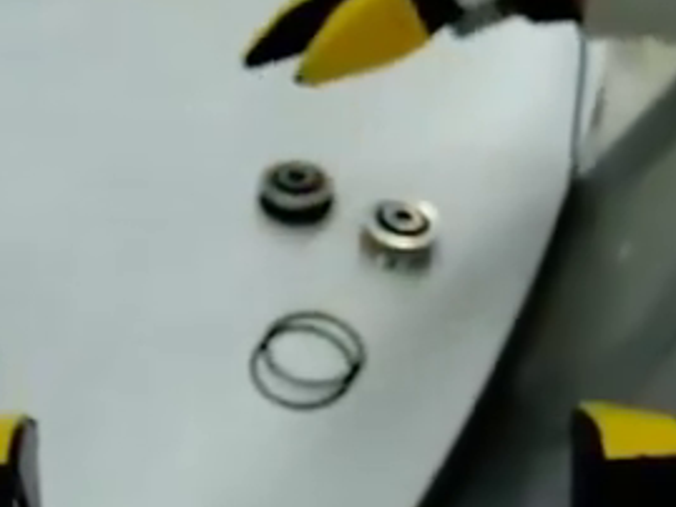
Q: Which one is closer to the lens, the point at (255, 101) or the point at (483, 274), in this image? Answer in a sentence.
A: The nearer to the camera, of the point at (255, 101) and the point at (483, 274), is the point at (483, 274).
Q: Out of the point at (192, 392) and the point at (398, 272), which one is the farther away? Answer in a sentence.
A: Ranking the point at (192, 392) and the point at (398, 272) by depth, the farther comes out as the point at (398, 272).
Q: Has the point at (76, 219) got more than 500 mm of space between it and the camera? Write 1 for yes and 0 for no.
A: 0
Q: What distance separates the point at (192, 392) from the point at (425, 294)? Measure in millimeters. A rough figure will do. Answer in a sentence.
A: Measured in 3D, the distance from the point at (192, 392) to the point at (425, 294) is 124 mm.
